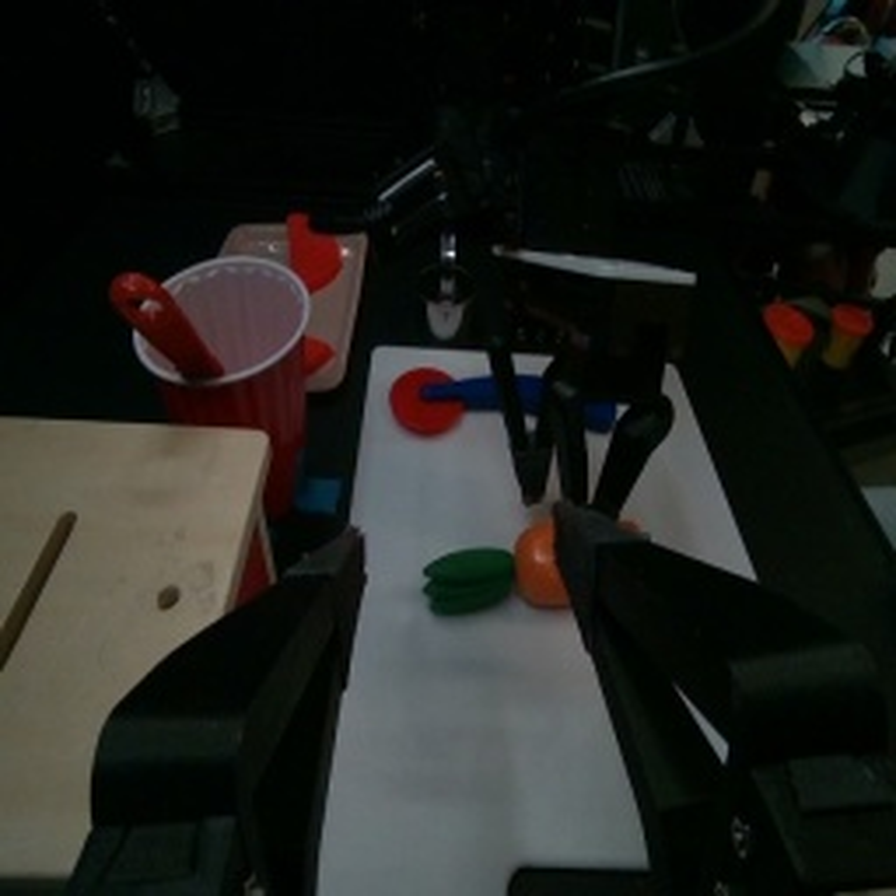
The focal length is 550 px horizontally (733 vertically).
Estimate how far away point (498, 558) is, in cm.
35.3
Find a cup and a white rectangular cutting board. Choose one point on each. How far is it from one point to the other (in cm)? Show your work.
Cup: pixel (250, 313), depth ≈ 37.8 cm
White rectangular cutting board: pixel (470, 750), depth ≈ 30.3 cm
Offset across the image ≈ 24.7 cm
Depth offset = 37.8 - 30.3 = 7.5 cm
Straight-line distance = sqrt(offset across the image^2 + depth offset^2) = sqrt(24.7^2 + 7.5^2) = 25.8 cm
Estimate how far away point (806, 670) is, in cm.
7.3
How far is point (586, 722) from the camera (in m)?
0.316
